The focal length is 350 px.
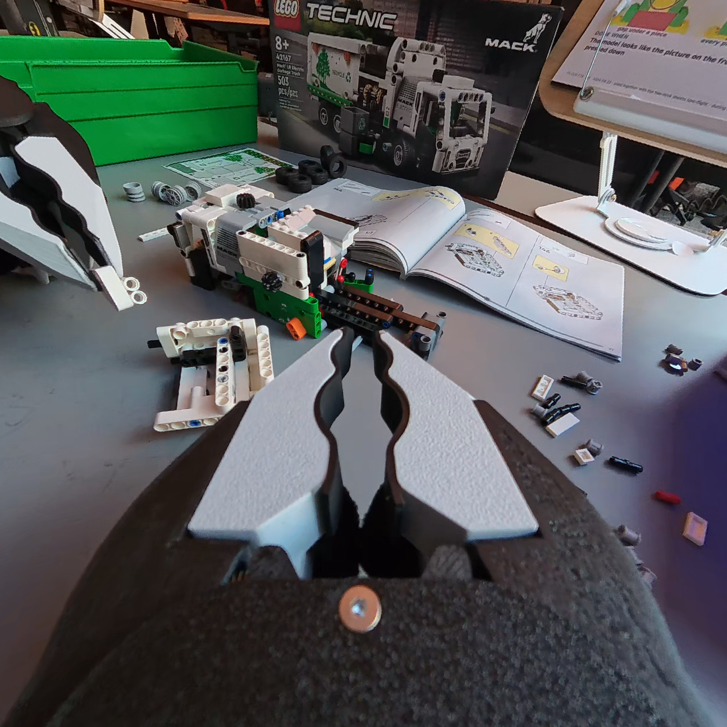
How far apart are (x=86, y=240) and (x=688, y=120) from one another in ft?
1.538

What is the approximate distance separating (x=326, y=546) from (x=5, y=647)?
12.2 cm

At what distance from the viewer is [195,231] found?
0.270 m

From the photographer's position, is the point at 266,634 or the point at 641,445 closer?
the point at 266,634

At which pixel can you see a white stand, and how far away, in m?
(650, 233), 0.433 m

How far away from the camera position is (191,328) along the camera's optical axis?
0.212 m

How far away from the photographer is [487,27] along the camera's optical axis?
391 millimetres

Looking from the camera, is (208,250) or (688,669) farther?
(208,250)

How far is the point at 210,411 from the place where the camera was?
0.622 feet

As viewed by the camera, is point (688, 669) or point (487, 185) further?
point (487, 185)

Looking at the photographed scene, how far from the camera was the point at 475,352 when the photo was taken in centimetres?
26.7

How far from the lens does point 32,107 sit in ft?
0.699

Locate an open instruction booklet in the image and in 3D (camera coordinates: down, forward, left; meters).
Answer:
[489,260], at (-0.100, 0.344, -0.125)

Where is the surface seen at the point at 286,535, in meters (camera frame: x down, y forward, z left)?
(0.033, 0.066, 0.015)

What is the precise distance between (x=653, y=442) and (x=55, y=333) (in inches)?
16.01

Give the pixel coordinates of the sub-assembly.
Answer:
[216,368]

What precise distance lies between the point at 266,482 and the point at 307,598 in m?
0.027

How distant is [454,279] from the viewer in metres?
0.313

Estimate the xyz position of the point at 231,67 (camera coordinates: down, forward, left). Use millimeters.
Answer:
(-410, 492, 184)

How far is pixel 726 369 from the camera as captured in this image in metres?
0.279
